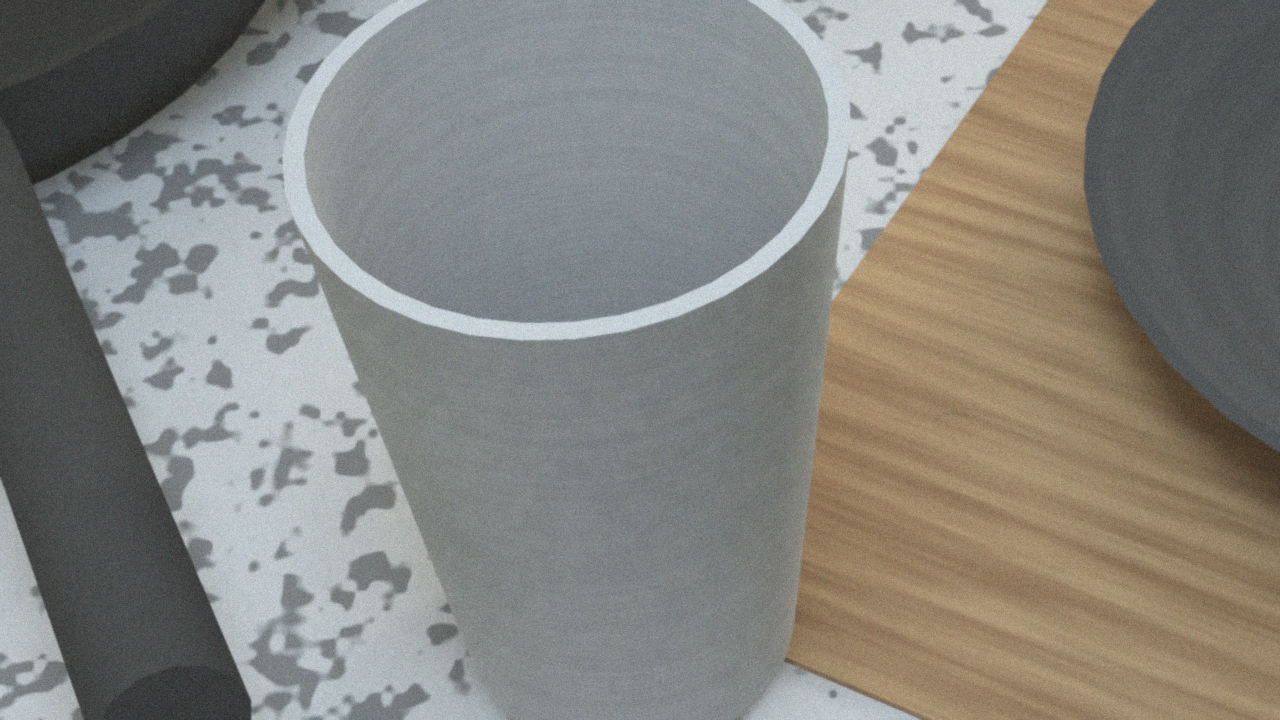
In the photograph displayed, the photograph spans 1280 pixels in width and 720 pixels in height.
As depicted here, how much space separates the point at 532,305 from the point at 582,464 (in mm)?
73

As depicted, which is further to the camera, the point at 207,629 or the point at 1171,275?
the point at 1171,275

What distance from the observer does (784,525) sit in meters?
0.410

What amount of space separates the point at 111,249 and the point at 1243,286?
216 mm

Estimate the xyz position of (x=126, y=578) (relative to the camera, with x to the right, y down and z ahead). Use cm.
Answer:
(-7.2, 3.1, 37.9)

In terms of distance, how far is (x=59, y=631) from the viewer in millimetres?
383

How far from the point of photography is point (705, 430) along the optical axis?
37.1 centimetres

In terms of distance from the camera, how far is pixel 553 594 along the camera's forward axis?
1.309ft

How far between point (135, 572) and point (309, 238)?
0.056 metres

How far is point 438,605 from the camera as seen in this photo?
0.462 m

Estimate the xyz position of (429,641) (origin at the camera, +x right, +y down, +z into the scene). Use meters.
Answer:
(-0.036, 0.048, 0.457)

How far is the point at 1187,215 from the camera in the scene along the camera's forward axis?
0.490 meters

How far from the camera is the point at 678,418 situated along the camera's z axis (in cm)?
36.6

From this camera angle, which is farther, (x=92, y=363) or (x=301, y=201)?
(x=92, y=363)

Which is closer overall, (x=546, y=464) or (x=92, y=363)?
(x=546, y=464)

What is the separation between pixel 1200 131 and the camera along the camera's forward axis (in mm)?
504

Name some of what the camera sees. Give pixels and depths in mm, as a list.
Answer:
- cup (605, 435): 365 mm

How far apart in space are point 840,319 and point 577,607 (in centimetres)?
11.7
